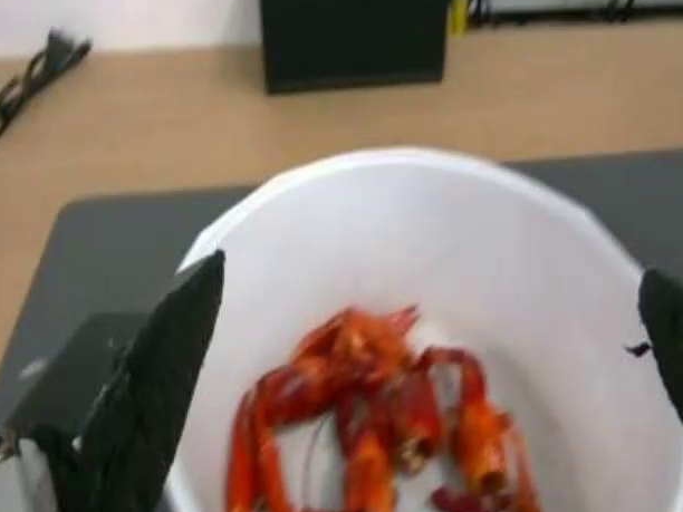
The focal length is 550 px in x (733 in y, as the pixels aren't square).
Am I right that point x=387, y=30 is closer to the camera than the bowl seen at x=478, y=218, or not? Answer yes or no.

No.

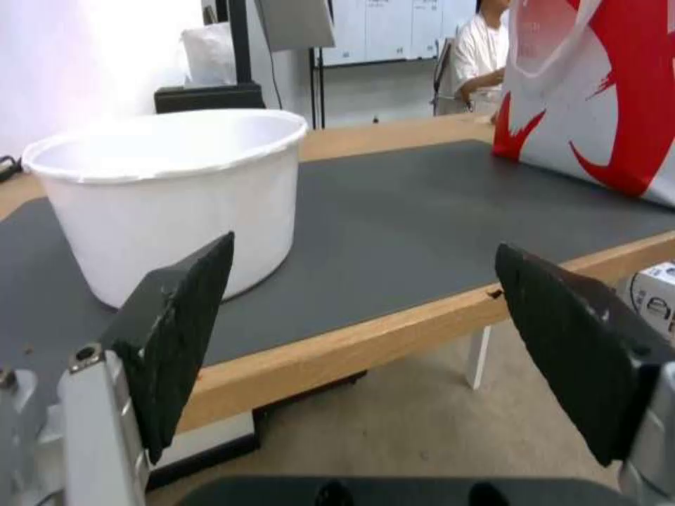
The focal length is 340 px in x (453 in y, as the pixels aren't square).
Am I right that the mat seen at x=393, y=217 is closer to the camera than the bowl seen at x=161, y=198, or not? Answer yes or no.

No.

